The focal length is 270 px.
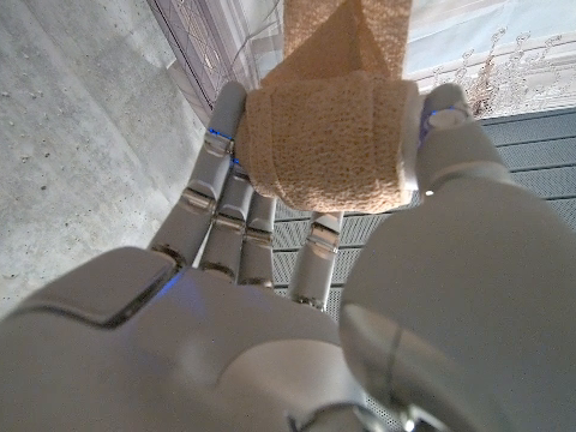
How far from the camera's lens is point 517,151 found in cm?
157.2

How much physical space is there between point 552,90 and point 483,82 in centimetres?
16.0

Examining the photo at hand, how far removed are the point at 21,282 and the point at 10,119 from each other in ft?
0.81

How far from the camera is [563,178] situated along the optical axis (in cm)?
141.5

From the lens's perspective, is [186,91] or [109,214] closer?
[109,214]

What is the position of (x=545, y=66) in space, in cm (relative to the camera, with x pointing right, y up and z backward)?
(56.0, 30.0, -61.7)

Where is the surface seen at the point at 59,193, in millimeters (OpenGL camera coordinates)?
(-433, 39, -488)

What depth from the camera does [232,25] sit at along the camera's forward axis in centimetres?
65.7

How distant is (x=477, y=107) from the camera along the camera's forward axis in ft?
2.34

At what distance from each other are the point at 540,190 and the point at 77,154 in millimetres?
1915

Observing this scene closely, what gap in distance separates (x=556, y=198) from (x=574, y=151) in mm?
332

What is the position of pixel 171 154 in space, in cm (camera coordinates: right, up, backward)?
(-37.3, 18.0, -83.6)

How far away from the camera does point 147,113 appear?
2.434 feet

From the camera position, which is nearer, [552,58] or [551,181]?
[552,58]

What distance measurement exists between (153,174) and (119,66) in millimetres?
253

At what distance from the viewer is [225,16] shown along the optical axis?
0.64 meters

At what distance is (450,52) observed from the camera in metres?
0.60

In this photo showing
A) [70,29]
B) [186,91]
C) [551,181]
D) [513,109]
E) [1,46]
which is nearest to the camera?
[1,46]

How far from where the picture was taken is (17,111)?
429 millimetres

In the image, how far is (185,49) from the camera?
69.9 centimetres

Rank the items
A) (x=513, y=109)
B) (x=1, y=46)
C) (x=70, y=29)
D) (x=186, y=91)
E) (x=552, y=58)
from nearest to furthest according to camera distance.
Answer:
(x=1, y=46) → (x=70, y=29) → (x=552, y=58) → (x=513, y=109) → (x=186, y=91)

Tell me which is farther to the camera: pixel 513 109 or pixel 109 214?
pixel 513 109

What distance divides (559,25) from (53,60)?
0.97 m
